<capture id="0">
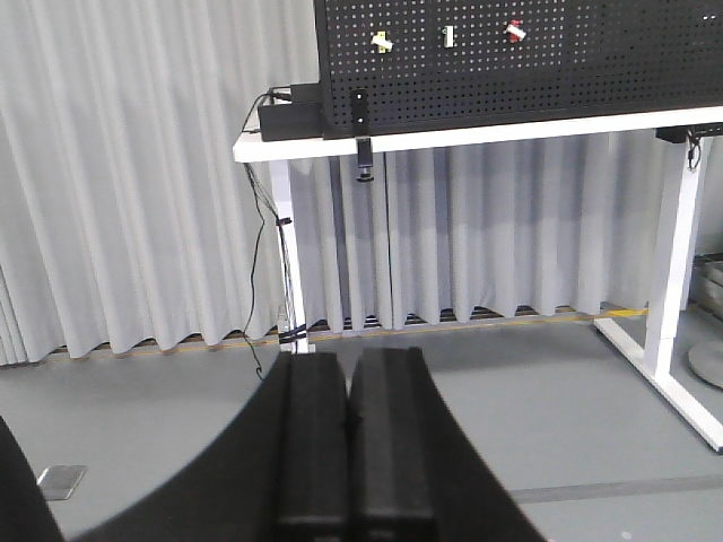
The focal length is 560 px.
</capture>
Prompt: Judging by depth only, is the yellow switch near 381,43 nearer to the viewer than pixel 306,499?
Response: no

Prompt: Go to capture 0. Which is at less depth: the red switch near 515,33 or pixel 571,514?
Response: the red switch near 515,33

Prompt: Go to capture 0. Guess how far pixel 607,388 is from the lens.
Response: 164.7 centimeters

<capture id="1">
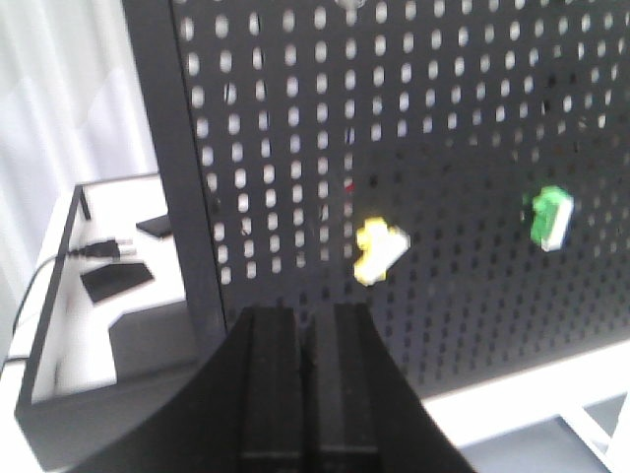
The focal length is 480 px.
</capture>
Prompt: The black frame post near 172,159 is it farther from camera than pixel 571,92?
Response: no

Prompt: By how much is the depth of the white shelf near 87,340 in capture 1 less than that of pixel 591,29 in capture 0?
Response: 58.4 centimeters

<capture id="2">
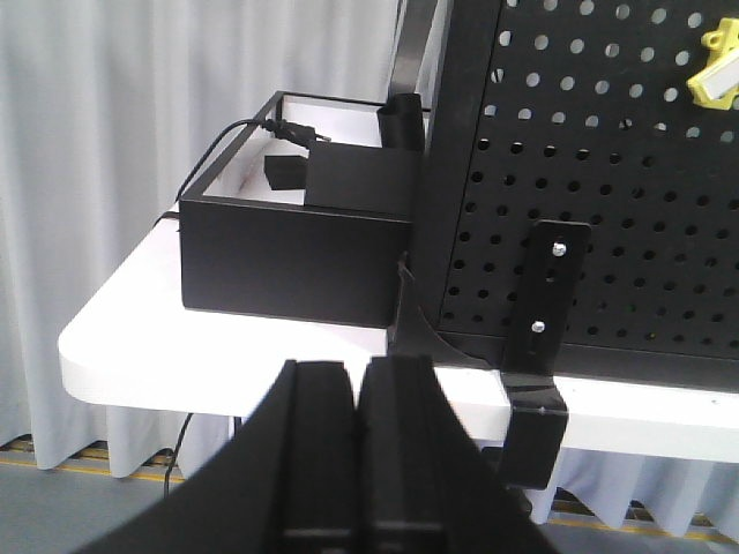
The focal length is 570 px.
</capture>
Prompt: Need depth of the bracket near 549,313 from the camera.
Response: 30.0 centimeters

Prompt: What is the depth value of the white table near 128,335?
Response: 31.7 centimeters

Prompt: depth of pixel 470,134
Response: 26.6 centimeters

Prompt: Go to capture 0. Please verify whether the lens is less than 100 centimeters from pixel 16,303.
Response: no

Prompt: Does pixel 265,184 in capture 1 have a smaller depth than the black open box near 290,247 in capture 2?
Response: yes

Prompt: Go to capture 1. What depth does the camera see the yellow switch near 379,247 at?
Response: 29.6 centimeters

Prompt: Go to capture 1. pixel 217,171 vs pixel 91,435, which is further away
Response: pixel 91,435

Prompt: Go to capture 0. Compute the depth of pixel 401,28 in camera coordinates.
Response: 103.1 centimeters

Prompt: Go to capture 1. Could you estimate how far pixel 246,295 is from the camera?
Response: 30.2 centimeters

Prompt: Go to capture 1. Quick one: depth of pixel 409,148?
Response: 28.3 centimeters

